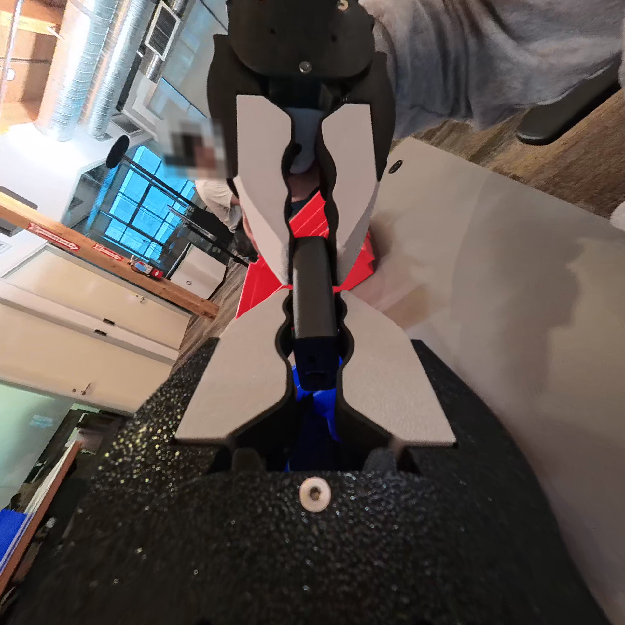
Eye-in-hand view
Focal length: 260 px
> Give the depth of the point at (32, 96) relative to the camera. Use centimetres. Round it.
About 378 centimetres.
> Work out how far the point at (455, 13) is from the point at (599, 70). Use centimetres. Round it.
Roughly 13 centimetres in a straight line.
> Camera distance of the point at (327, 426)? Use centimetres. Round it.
The camera is 35 centimetres from the point at (327, 426).
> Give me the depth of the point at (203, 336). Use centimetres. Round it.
Roughly 385 centimetres from the viewpoint.
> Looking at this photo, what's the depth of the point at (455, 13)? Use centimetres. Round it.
About 21 centimetres from the camera.
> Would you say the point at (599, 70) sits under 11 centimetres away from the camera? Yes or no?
No.
